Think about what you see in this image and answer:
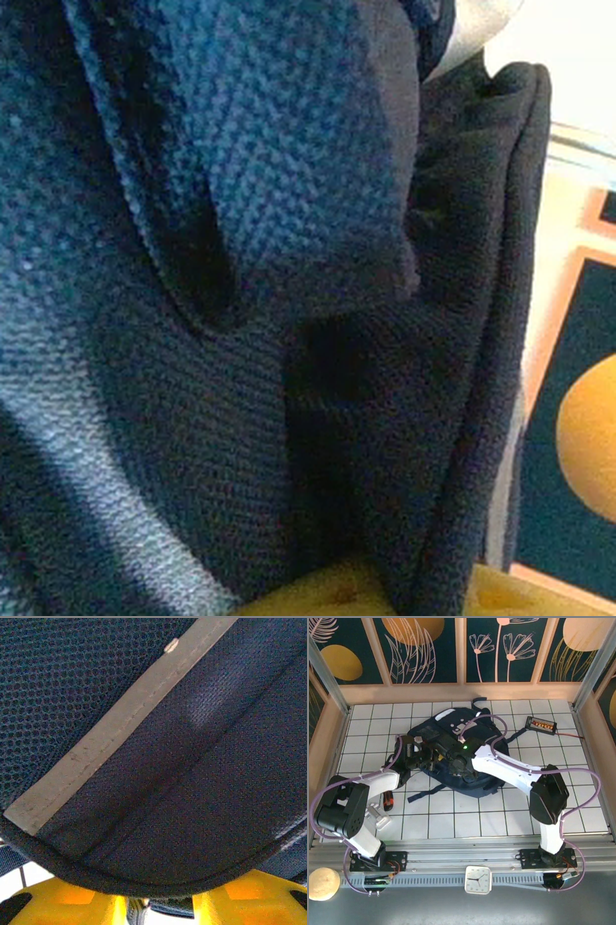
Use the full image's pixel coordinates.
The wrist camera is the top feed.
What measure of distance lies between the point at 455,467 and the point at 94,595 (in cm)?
4.1

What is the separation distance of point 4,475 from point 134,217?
0.029m

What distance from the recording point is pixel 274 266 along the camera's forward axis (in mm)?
74

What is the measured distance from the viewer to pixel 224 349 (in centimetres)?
7.8

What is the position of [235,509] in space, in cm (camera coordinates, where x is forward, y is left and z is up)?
(8.4, 0.7, -2.1)

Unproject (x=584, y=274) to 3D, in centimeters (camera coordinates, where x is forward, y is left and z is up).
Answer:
(77.9, -28.2, 3.4)

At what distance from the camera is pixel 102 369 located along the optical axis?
0.071 metres

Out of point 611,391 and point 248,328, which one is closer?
point 248,328

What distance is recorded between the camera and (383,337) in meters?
0.093

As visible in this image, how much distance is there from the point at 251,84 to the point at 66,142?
0.015m

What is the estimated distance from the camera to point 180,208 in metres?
0.071

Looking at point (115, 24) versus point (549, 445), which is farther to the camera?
point (549, 445)

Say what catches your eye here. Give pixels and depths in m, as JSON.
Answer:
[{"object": "backpack", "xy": [432, 425], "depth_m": 0.088}]

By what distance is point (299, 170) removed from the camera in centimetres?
6.8

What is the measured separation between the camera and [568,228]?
79.4cm

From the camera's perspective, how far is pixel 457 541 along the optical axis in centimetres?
7.8
